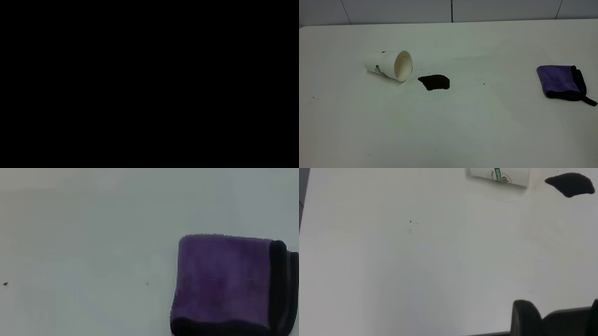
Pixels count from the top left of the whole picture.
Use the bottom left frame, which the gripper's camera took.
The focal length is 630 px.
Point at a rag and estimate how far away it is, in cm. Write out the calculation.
Position in the image: (224, 285)
Edges: (175, 291), (298, 306)
Apparent span = sqrt((298 - 175)^2 + (306 - 291)^2) = 124 px
Physical span ≈ 11.2 cm
Distance from the camera = focal length * physical span / apparent span = 630 * 11.2 / 124 = 56.9 cm
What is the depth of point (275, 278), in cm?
57.4
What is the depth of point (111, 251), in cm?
61.5
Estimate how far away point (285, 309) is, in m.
0.562
